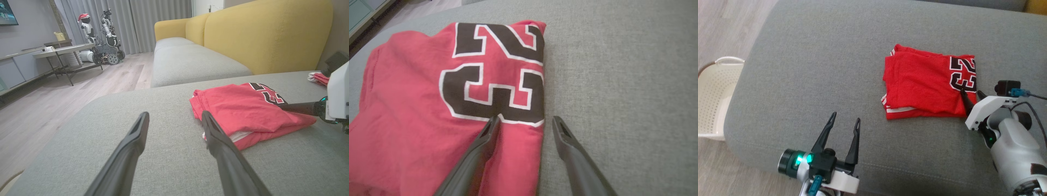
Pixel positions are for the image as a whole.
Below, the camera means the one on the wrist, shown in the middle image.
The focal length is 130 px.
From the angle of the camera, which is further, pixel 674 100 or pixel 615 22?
pixel 615 22

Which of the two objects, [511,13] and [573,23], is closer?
[573,23]

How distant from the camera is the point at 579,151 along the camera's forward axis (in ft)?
0.244

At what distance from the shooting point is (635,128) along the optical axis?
0.359 feet

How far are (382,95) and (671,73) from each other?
0.297 m

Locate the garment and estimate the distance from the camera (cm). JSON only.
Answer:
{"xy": [417, 109], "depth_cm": 11.5}

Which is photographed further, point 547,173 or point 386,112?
point 386,112

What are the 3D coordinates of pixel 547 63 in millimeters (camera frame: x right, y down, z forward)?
(27, -53, 159)

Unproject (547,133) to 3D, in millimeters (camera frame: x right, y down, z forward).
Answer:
(22, 23, 121)

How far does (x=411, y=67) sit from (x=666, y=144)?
23.8cm

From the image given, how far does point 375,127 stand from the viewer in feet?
0.427

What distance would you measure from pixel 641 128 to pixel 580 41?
0.395 ft

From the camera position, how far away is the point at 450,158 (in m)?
0.098

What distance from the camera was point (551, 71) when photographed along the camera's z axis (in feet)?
0.496

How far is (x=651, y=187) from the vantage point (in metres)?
0.091

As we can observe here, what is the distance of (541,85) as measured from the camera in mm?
129

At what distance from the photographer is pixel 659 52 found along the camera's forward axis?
141 millimetres

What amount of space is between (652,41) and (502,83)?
0.181 m
